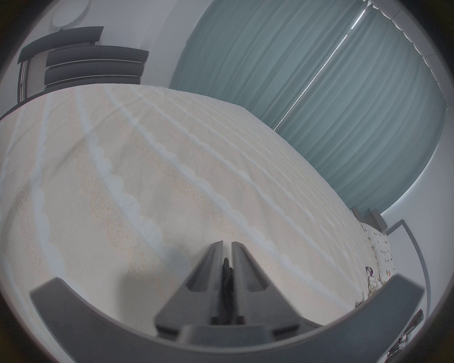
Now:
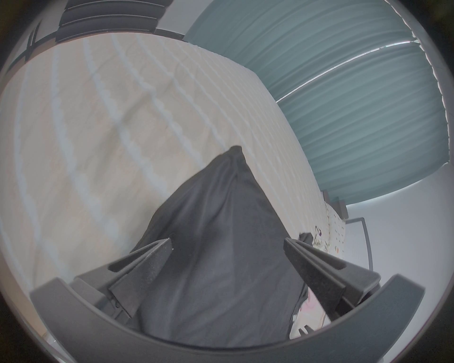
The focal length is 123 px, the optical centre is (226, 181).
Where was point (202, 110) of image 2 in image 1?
[126, 188]
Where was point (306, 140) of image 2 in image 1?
[318, 160]
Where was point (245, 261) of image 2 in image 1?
out of view
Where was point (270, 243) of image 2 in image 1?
out of view
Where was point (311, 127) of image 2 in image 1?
[319, 145]
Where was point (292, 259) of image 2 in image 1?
on the gripper
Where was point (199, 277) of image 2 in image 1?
out of view
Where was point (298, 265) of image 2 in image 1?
on the gripper
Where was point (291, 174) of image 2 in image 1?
[328, 223]
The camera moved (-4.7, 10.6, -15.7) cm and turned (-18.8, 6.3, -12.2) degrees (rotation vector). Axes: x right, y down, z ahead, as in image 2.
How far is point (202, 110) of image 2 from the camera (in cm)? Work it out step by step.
In image 1: (126, 188)
Lens distortion: too large to triangulate
Depth by eye ~ 23.5 cm
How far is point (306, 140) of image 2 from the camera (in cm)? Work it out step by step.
In image 1: (318, 160)
Lens distortion: too large to triangulate
Depth by eye ~ 122.6 cm
